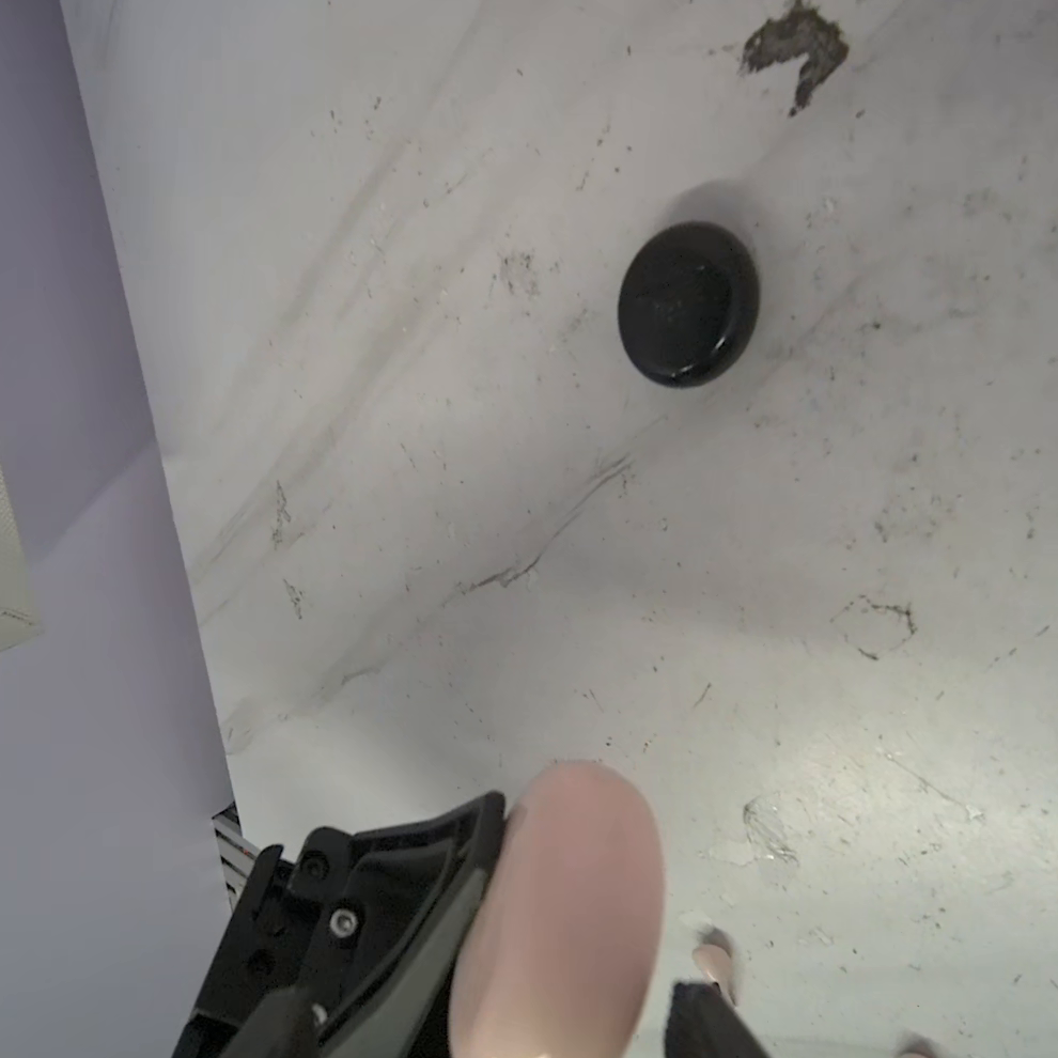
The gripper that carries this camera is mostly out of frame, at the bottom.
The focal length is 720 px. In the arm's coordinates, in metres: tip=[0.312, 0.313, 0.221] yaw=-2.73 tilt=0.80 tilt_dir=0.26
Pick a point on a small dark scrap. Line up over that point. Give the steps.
Small dark scrap: at (796, 46)
Where the gripper would land: (497, 1020)
Offset right in the image ~ -0.069 m, after correcting for the viewing angle (in raw pixels, the point is right of the landing spot)
Offset up in the image ~ 0.157 m
Image right, in the arm's axes = (cos(yaw), sin(yaw)) = (cos(-2.73), sin(-2.73)) = (-0.916, -0.400)
Image up, in the arm's axes = (-sin(yaw), cos(yaw)) = (0.400, -0.916)
Move = offset right * image right + offset up * image up = -0.069 * (-0.916, -0.400) + 0.157 * (0.400, -0.916) = (0.126, -0.116) m
New position = tip + move = (0.312, 0.313) + (0.126, -0.116) = (0.438, 0.197) m
Distance to move = sqrt(0.126**2 + (-0.116)**2) = 0.171 m
Lined up to begin with (within 0.02 m)? 0.171 >= 0.02, so no
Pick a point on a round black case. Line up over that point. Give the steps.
Round black case: at (689, 302)
Where the gripper would land: (497, 1020)
Offset right in the image ~ -0.085 m, after correcting for the viewing angle (in raw pixels, the point is right of the landing spot)
Offset up in the image ~ 0.090 m
Image right, in the arm's axes = (cos(yaw), sin(yaw)) = (cos(-2.73), sin(-2.73)) = (-0.916, -0.400)
Image up, in the arm's axes = (-sin(yaw), cos(yaw)) = (0.400, -0.916)
Move = offset right * image right + offset up * image up = -0.085 * (-0.916, -0.400) + 0.090 * (0.400, -0.916) = (0.114, -0.048) m
New position = tip + move = (0.312, 0.313) + (0.114, -0.048) = (0.426, 0.265) m
Distance to move = sqrt(0.114**2 + (-0.048)**2) = 0.124 m
Lined up to begin with (within 0.02 m)? 0.124 >= 0.02, so no
